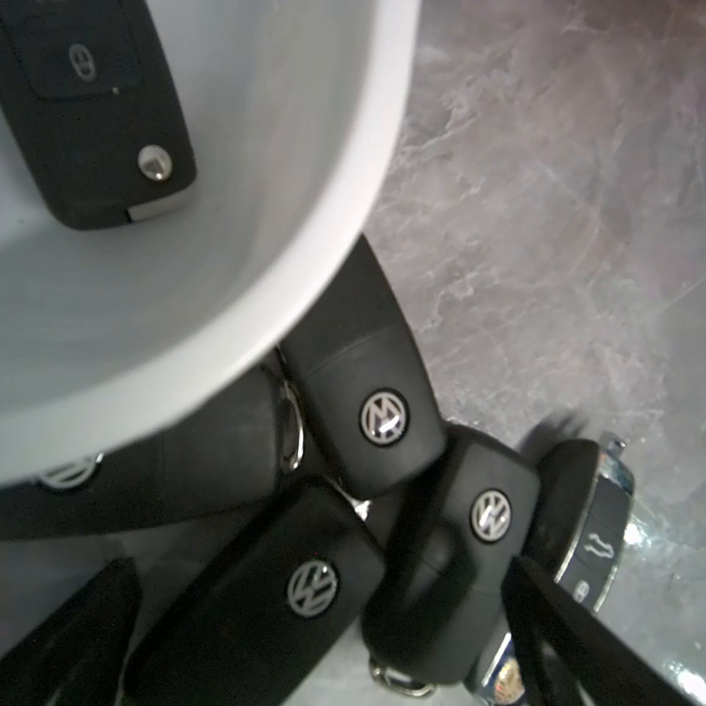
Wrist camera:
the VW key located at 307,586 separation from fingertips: 0.3 inches
